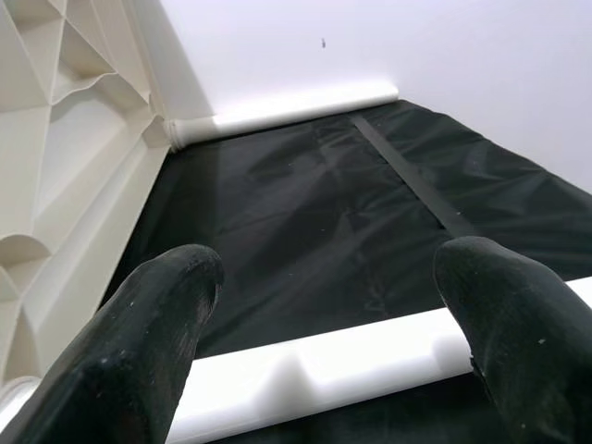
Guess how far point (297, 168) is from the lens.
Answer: 481mm.
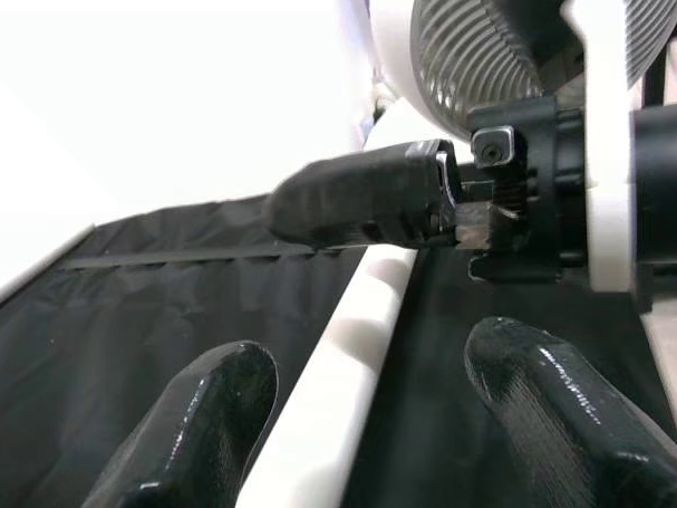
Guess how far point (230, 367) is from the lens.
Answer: 83mm.
